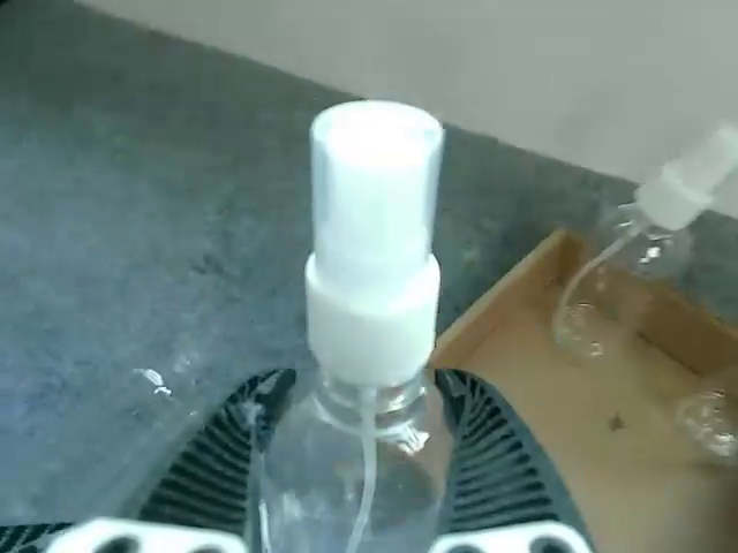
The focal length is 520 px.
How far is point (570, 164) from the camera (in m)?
0.380
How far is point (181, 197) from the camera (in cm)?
36.2
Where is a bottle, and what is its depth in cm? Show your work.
Pixel: (639, 242)
Opposite edges: (613, 210), (686, 267)
Size in the image = sqrt((686 - 613)**2 + (267 - 210)**2) = 93 px
Physical size ~ 3.8 cm
Depth = focal length * physical size / size in the image = 520 * 3.8 / 93 = 21.2 cm
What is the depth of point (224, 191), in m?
0.365
